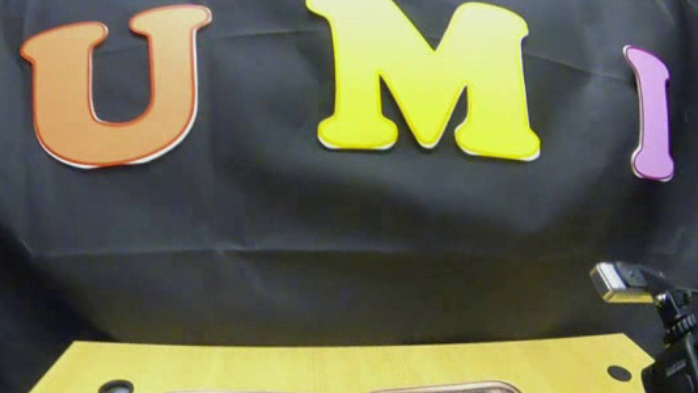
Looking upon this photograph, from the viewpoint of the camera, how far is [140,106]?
0.524m

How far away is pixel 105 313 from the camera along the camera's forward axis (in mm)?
541

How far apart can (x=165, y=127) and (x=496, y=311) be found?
0.596m

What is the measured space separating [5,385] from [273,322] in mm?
549

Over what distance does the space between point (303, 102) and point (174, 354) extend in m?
0.457

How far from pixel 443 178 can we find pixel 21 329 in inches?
29.32

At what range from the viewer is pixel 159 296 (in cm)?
55.1

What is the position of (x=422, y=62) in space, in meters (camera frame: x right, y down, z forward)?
(0.115, -0.222, 0.569)

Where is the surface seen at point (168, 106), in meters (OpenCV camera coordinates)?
(-0.236, -0.153, 0.530)

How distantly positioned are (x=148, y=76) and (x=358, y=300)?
478mm

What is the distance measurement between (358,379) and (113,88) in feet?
1.926

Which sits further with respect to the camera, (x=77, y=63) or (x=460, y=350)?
(x=460, y=350)

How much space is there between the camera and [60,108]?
1.647 ft

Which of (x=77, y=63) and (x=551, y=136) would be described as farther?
(x=551, y=136)

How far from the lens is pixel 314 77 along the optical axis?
55.6 centimetres

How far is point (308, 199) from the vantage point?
569 mm

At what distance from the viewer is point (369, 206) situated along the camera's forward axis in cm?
58.1

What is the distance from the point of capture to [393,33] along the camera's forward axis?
0.560m

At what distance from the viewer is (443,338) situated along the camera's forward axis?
0.636 meters

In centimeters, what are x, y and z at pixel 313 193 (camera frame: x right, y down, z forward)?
(-4.8, -0.5, 56.9)
